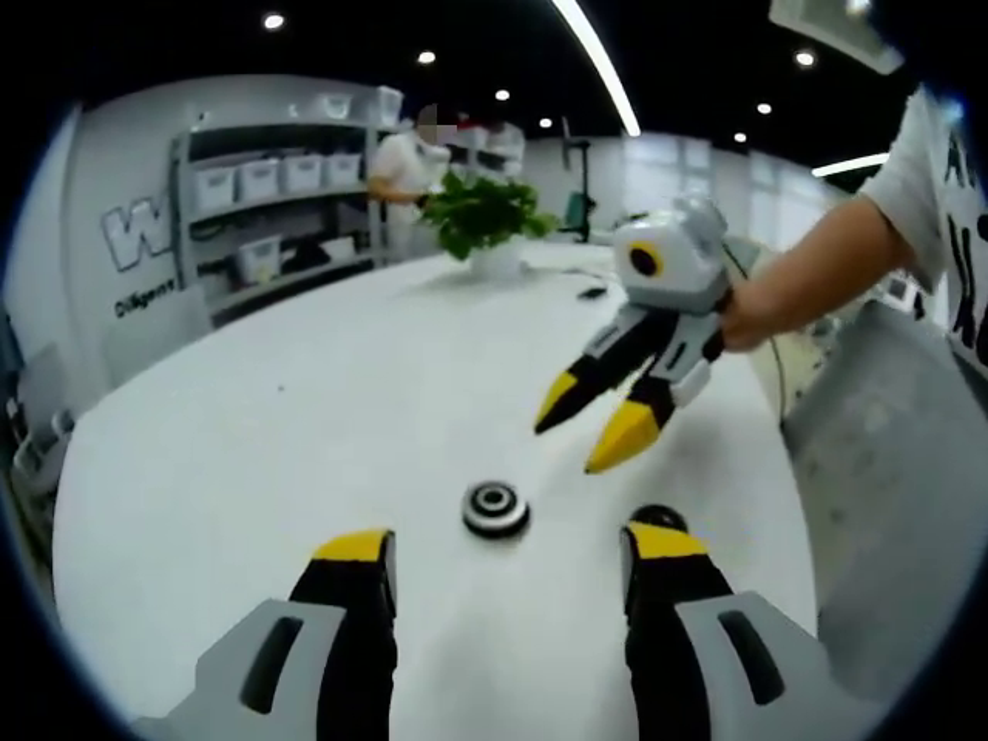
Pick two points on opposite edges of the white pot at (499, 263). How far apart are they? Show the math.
Physical size ≈ 13.7 cm
Edges: (470, 265), (521, 257)
Size in pixels = √((521 − 470)² + (265 − 257)²) = 52 px
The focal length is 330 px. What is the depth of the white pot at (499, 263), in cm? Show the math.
Distance = focal length × physical size ÷ size in pixels = 330 × 13.7 ÷ 52 = 86.9 cm
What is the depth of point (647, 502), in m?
0.21
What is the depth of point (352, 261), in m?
2.21
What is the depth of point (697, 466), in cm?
23.7
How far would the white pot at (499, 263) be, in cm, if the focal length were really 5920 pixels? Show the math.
Distance = focal length × physical size ÷ size in pixels = 5920 × 13.7 ÷ 52 = 1559.7 cm
